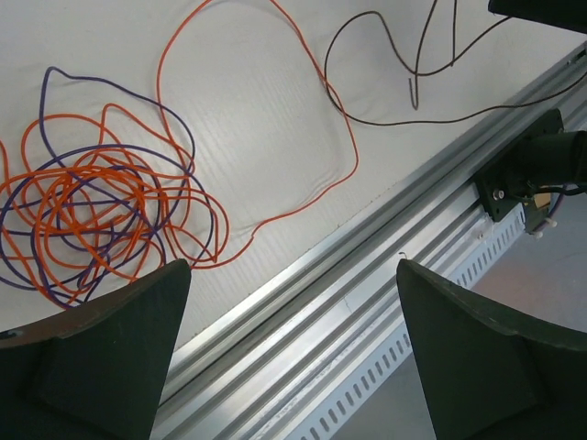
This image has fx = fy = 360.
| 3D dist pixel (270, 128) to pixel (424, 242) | 21.0 centimetres |
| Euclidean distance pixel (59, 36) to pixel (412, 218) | 32.7 centimetres |
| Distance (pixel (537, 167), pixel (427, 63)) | 18.8 centimetres |
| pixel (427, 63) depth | 36.4 centimetres |
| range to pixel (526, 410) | 6.5 centimetres |
